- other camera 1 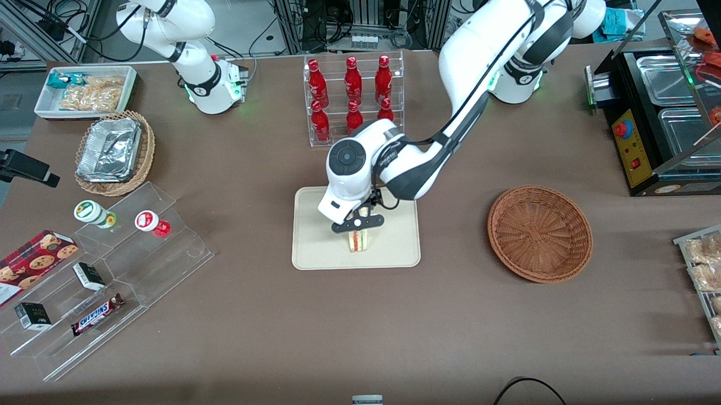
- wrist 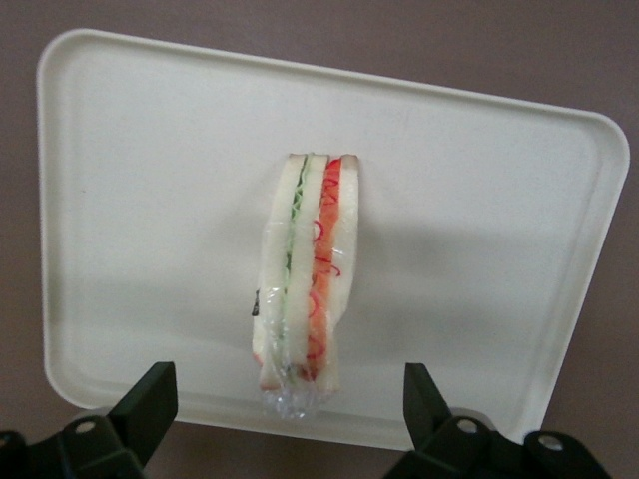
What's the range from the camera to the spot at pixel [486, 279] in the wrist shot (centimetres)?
27.6 centimetres
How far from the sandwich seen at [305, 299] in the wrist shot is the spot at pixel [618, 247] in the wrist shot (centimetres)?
23.2 centimetres
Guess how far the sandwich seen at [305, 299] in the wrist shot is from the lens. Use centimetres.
19.0 centimetres
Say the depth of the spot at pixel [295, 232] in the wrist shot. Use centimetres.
19.5 centimetres
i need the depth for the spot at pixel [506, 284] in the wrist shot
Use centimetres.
27.7 centimetres
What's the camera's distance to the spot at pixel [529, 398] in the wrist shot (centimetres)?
29.9 centimetres
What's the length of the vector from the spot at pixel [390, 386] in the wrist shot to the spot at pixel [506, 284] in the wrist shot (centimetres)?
11.5 centimetres
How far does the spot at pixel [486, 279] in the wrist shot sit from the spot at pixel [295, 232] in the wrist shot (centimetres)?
15.7 centimetres
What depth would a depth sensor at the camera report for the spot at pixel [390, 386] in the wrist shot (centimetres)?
29.8 centimetres
